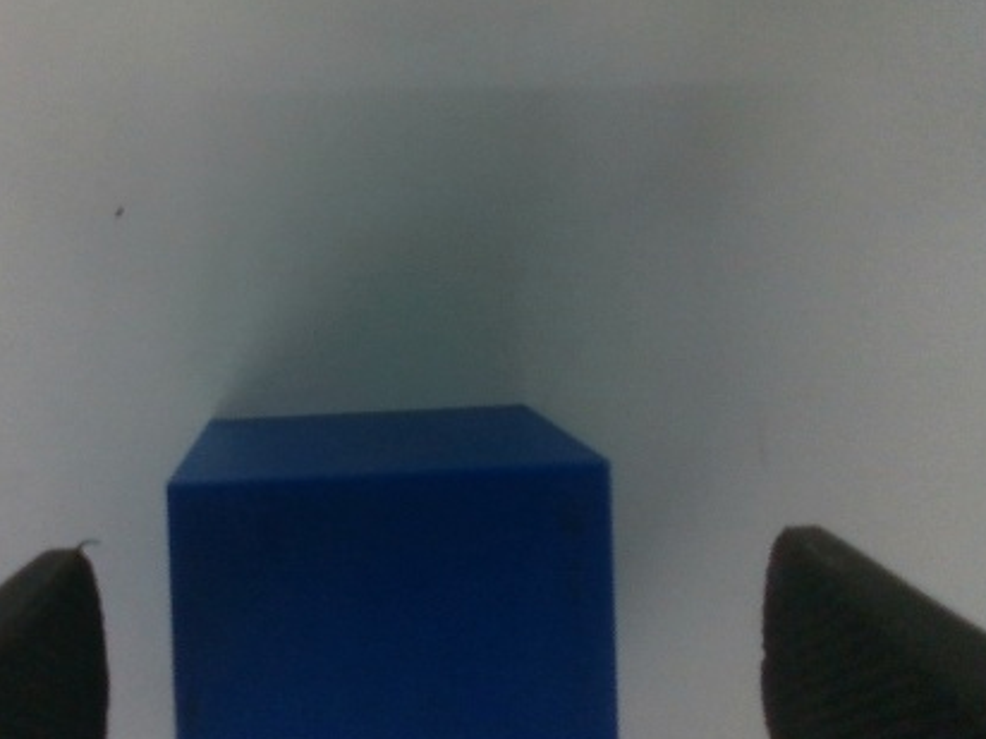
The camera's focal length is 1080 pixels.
Straight-line distance, gripper fingertips to the blue cube, in centimeters?
-> 1.0 cm
